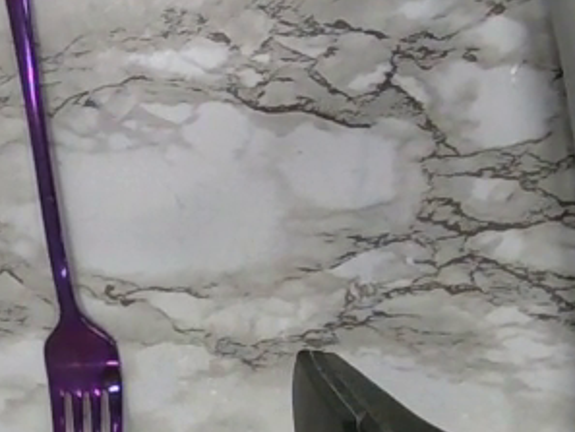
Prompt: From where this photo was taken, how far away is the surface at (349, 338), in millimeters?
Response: It's 245 mm away.

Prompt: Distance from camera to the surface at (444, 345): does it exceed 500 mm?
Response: nope

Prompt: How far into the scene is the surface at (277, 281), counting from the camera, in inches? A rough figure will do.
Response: The camera is 10 in from the surface at (277, 281).

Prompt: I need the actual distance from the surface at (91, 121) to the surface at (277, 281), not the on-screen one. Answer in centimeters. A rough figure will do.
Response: The distance is about 7 cm.

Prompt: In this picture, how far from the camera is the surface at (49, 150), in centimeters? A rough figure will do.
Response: 23 cm.

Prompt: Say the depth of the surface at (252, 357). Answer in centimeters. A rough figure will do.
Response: I'd estimate 25 cm.

